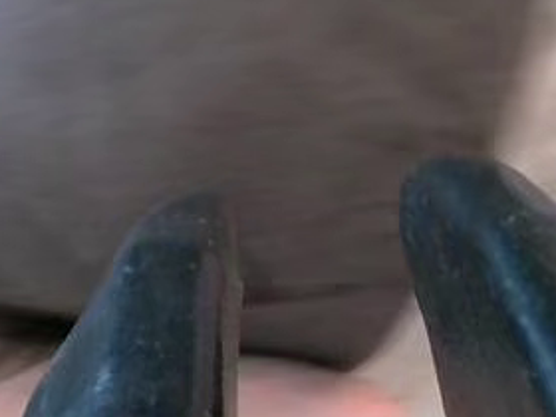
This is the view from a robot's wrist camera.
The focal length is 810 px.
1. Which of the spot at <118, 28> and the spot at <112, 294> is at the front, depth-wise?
spot at <112, 294>
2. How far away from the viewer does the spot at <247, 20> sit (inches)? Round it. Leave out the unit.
8
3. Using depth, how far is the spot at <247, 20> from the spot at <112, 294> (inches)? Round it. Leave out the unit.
6
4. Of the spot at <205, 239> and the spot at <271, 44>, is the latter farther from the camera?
Yep.
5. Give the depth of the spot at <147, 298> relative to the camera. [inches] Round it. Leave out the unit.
3
